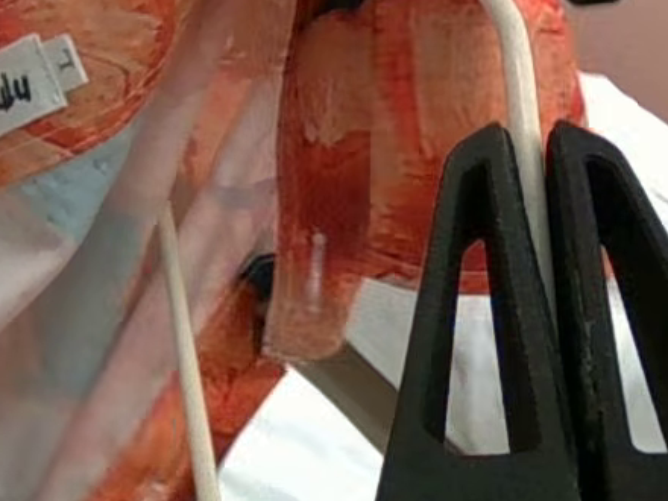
In camera coordinates, the point at (245,474) has a depth of 720 mm.
In camera coordinates, the point at (386,143) has a depth of 185 mm.
In camera coordinates, the point at (340,144) has a depth of 194 mm.
In camera coordinates, the point at (334,217) has a depth of 202 mm.
In camera coordinates, the point at (381,76) has a depth of 181 mm.
The actual distance between the point at (386,143) and the point at (245,474) is close to 569 mm.
